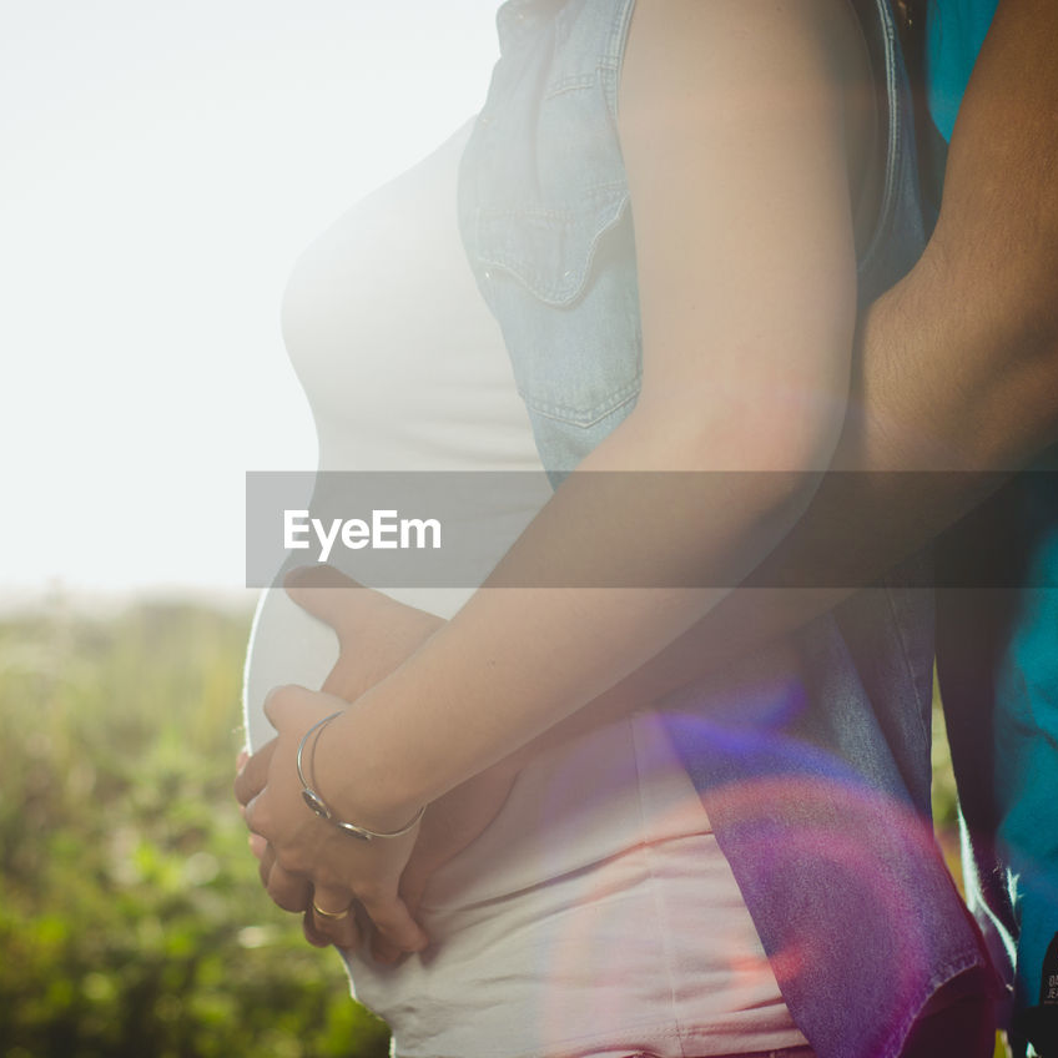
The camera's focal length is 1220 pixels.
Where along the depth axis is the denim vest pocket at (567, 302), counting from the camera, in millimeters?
Around 604 mm.
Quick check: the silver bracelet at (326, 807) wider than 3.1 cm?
Yes.
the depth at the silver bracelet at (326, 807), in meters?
Around 0.614 m.
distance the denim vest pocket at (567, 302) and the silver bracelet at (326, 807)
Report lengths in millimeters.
Around 280 mm.
